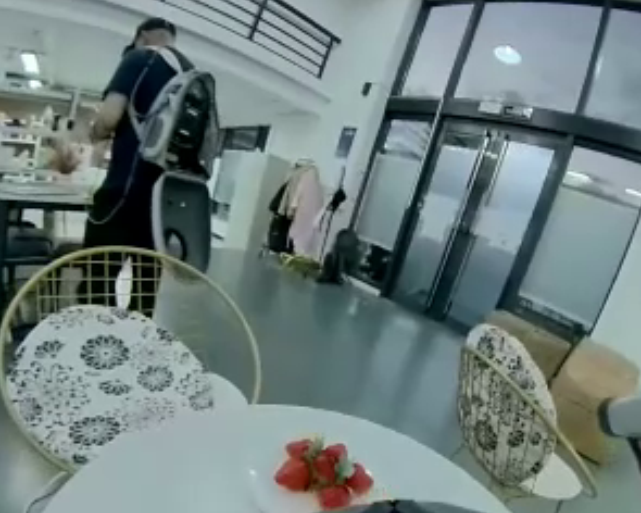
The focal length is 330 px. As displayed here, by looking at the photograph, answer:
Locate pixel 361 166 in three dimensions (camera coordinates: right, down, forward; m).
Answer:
(0.533, -1.236, 4.540)

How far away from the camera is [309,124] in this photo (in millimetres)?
5259

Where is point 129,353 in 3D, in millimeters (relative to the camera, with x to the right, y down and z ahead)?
(-432, 193, 684)

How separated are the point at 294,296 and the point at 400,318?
46.98 inches

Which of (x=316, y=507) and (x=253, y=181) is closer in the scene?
(x=316, y=507)

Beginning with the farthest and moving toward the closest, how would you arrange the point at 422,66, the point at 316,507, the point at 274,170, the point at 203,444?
the point at 274,170 > the point at 422,66 > the point at 203,444 > the point at 316,507

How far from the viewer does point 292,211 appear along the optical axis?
4.545 meters

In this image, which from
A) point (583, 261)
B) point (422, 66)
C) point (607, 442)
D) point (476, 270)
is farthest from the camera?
point (422, 66)

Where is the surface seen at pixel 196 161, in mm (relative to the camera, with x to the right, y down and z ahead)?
(-486, -379, 1325)

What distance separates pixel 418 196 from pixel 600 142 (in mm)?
2143

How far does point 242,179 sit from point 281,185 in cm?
70.5

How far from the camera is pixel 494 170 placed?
345.8 cm

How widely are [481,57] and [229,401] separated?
465.6cm

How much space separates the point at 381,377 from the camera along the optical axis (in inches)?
85.17

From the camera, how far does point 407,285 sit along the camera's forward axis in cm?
401.4

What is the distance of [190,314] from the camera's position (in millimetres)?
2580

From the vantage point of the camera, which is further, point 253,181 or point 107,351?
point 253,181

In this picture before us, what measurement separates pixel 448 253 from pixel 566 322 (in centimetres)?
153.9

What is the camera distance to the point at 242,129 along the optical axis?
6298 mm

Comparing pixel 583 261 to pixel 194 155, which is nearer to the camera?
pixel 194 155

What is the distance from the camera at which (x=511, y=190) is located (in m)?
3.296

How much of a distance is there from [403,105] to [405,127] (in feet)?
1.059

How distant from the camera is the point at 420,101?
4192mm
